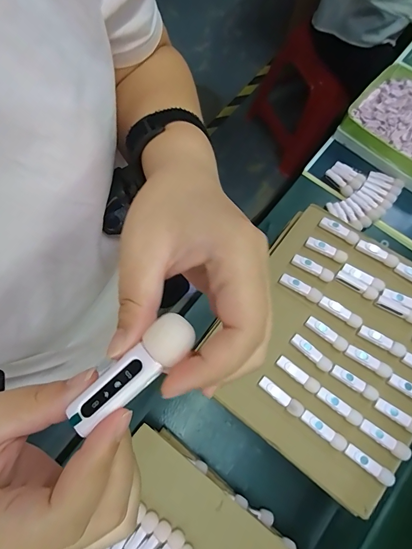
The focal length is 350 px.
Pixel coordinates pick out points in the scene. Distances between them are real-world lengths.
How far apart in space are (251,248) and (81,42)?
0.165 metres

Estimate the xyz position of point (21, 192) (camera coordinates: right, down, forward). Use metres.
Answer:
(-0.105, -0.047, 0.190)

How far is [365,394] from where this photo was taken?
493 mm

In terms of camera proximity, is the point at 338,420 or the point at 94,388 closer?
the point at 94,388

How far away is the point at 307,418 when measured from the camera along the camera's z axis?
1.577ft

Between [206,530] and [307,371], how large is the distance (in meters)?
0.245

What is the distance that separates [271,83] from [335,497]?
5.322 feet

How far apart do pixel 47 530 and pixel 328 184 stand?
698mm

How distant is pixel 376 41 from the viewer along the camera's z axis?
39.54 inches

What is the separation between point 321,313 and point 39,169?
1.464ft

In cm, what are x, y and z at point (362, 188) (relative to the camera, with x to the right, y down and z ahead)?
(29.3, -16.3, 68.0)

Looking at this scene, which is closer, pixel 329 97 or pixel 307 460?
pixel 307 460

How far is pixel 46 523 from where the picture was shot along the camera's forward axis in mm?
124

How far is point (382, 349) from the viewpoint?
1.688ft

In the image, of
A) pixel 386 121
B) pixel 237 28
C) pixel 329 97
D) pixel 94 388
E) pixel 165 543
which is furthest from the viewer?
pixel 237 28

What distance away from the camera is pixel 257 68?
1.665 meters

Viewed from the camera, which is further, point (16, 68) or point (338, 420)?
point (338, 420)

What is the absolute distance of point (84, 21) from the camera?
0.196 m

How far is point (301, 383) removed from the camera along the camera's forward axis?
1.617 feet

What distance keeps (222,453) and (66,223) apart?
46.9 cm

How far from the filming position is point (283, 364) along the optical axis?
1.648ft

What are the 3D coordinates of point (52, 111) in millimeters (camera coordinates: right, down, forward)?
(-85, -90, 185)

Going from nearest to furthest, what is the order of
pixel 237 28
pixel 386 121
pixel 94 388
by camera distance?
pixel 94 388
pixel 386 121
pixel 237 28
